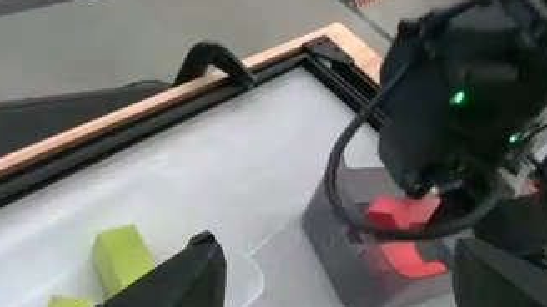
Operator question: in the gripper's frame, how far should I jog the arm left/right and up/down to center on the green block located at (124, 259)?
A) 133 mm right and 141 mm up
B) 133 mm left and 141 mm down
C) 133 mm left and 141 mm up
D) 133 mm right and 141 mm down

B) 133 mm left and 141 mm down

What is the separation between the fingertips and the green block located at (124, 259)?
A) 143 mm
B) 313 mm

B) 313 mm

